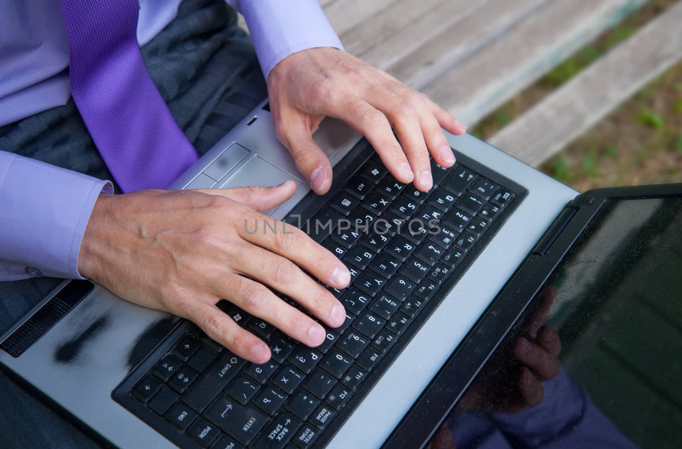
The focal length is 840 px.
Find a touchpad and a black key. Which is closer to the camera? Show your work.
Touchpad: at (258, 175), depth ≈ 61.4 cm
Black key: at (213, 381), depth ≈ 52.5 cm
Comparison: 52.5 < 61.4
Closer: black key
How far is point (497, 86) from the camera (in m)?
0.778
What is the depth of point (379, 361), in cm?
53.4
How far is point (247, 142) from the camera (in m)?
0.625
